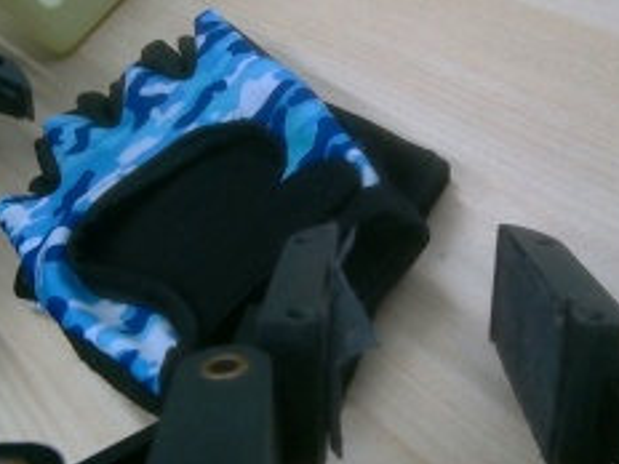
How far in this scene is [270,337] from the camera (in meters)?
0.069

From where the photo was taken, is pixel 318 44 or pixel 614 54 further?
pixel 318 44

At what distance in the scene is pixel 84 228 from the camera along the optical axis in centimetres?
14.9

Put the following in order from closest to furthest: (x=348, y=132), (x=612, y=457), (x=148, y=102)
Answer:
(x=612, y=457) → (x=348, y=132) → (x=148, y=102)

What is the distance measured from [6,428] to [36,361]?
0.74 inches

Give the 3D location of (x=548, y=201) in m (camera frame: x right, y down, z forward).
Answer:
(0.058, -0.007, 0.135)

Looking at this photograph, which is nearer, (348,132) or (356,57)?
(348,132)

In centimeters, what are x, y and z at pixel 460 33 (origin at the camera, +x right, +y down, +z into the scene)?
(4.5, -5.9, 16.7)

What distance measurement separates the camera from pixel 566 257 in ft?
0.270

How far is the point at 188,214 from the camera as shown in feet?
0.434

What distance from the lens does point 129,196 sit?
148 mm

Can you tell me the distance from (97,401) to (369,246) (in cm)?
9.5

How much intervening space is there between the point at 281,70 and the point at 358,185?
0.055 metres

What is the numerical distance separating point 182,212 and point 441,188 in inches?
2.45

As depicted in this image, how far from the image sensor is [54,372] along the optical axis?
0.169 metres

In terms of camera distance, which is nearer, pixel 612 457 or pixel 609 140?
pixel 612 457

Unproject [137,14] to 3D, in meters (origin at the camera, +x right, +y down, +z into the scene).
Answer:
(-0.066, -0.085, 0.232)

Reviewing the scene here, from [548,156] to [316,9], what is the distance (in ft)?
0.319

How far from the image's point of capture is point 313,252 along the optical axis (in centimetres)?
8.4

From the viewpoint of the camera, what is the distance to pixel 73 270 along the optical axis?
139mm

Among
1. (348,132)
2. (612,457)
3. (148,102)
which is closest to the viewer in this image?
(612,457)

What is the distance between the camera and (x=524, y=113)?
148 mm
